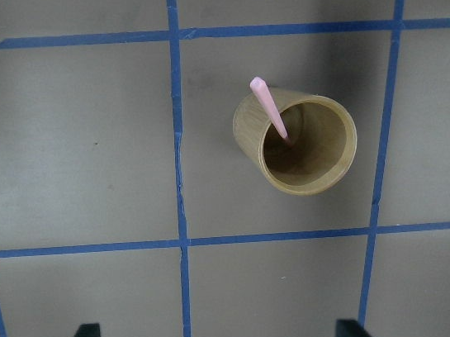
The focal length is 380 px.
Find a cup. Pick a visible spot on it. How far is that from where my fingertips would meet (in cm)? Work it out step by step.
Where the fingertips would meet: at (215, 329), depth: about 16.0 cm
Cup: at (304, 168), depth: about 36.5 cm
Ahead = object depth - fingertip depth = 36.5 - 16.0 = 20.5 cm
Right of the fingertips: about 9.9 cm
Down from the fingertips: about -7.9 cm
Straight-line distance = sqrt(ahead^2 + right^2 + down^2) = sqrt(20.5^2 + 9.9^2 + (-7.9)^2) = 24.1 cm
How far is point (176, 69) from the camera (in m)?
0.407
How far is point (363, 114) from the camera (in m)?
0.430
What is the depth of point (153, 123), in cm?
42.4
